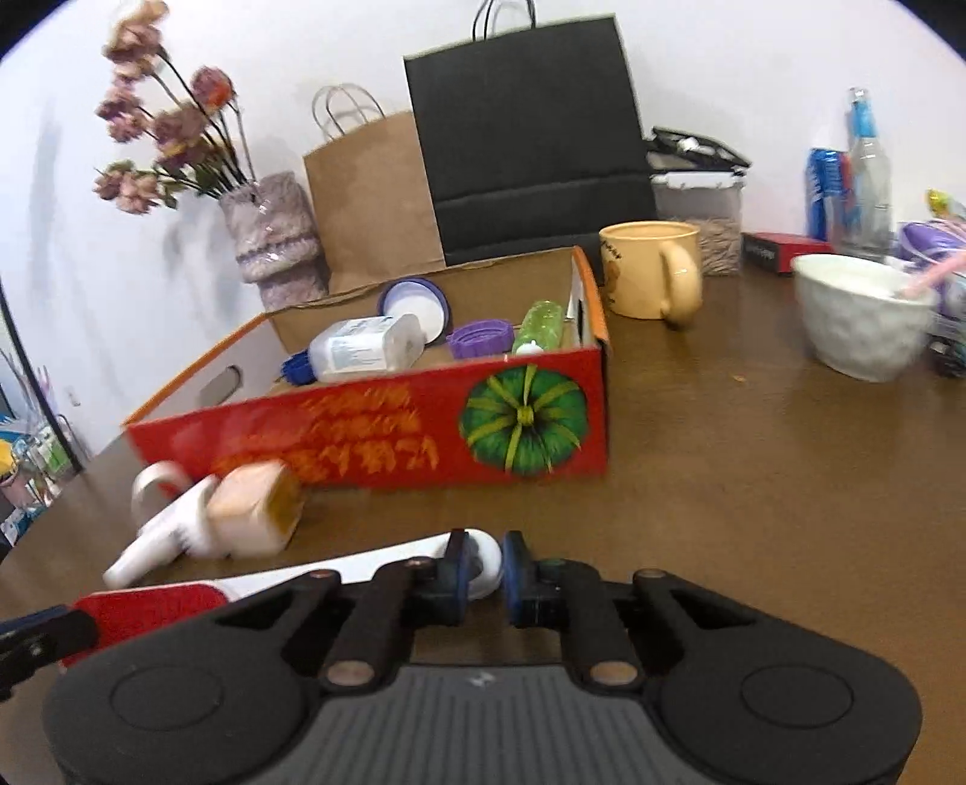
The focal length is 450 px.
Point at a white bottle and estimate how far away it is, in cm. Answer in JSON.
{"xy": [368, 350], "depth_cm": 34.7}
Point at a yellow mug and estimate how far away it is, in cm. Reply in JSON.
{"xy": [654, 275], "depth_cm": 34.3}
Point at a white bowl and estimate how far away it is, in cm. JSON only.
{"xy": [860, 322], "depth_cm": 19.9}
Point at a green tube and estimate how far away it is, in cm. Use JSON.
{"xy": [540, 322], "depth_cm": 33.3}
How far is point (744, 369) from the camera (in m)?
0.272
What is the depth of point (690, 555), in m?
0.164
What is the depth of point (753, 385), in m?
0.252
